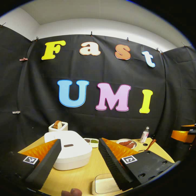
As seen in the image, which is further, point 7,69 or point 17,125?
point 17,125

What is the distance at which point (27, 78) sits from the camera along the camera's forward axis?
29.21 inches

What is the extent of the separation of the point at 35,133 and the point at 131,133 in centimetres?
111.3

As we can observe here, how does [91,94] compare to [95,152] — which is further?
[91,94]

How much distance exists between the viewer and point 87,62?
0.868 metres

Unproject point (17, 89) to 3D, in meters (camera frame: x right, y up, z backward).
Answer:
(-0.904, 0.120, -0.670)

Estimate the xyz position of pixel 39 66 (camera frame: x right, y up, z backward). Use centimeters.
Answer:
(-65.7, 44.0, -78.0)

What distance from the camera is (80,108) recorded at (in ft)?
2.771

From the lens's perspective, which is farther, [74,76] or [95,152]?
[74,76]

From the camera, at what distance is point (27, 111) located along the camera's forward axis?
2.412ft

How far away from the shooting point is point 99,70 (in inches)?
34.62

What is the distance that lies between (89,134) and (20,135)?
2.826 feet

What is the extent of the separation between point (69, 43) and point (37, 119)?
3.672 feet

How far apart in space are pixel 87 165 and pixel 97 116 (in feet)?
1.765

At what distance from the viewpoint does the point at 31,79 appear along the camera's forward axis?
75.8 cm

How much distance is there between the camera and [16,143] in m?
0.534

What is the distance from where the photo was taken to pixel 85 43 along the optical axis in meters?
0.867

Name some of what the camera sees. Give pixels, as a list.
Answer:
- small dark button (68, 145)
